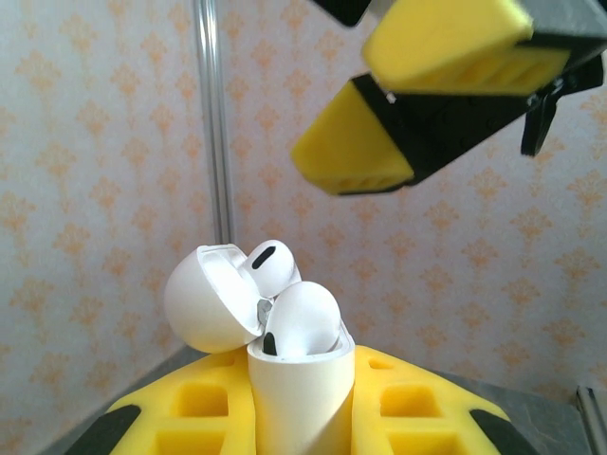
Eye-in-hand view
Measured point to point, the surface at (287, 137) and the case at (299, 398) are 73.5 cm apart.
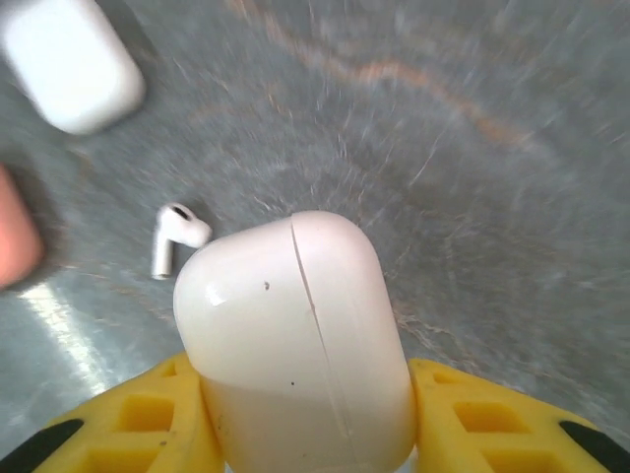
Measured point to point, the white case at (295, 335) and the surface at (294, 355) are 0.4 cm apart.
